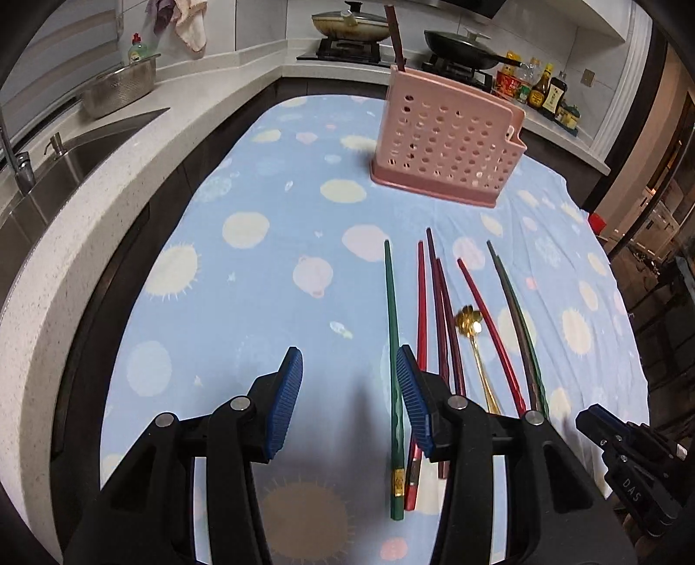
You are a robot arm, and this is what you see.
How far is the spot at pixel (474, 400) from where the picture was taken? Approximately 18 cm.
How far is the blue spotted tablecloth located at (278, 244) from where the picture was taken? Approximately 24 cm.
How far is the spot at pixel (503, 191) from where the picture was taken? Approximately 37 cm.
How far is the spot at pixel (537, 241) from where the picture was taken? Approximately 31 cm.
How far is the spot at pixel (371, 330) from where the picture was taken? Approximately 21 cm.
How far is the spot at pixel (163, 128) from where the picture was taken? Approximately 27 cm.
